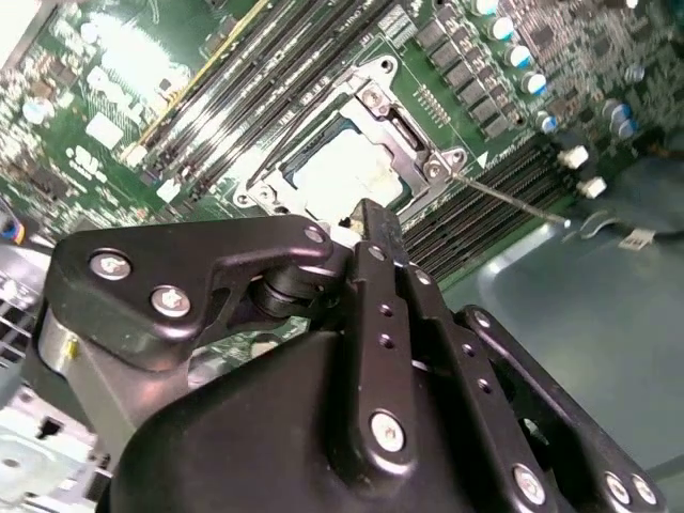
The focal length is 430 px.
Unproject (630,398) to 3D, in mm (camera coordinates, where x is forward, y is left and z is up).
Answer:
(149, -103, -52)

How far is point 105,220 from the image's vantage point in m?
0.223

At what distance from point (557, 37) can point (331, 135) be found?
10.7 cm

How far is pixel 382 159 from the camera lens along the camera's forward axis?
0.202m

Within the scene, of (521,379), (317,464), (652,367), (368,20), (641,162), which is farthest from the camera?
(641,162)

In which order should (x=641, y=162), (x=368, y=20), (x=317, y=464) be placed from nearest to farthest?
(x=317, y=464)
(x=368, y=20)
(x=641, y=162)

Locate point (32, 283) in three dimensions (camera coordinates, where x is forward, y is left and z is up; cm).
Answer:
(25.8, 19.0, -1.9)

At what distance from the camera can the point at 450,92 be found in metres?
0.193

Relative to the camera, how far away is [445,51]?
0.178 meters

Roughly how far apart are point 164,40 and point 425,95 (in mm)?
117

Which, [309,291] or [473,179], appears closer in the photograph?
[309,291]

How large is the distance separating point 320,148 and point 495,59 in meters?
0.087

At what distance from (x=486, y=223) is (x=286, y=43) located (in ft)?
0.442

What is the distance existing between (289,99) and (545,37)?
115mm

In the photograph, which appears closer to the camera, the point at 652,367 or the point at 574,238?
the point at 652,367

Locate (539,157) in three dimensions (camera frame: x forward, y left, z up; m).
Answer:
(0.208, -0.098, 0.047)

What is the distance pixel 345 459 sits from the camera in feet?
0.203

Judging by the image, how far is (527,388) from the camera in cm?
10.5

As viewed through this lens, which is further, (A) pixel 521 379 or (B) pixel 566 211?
(B) pixel 566 211

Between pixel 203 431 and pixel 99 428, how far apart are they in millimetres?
23

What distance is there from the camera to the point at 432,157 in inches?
8.06

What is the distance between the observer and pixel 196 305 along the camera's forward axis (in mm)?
74

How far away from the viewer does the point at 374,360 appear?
3.08 inches
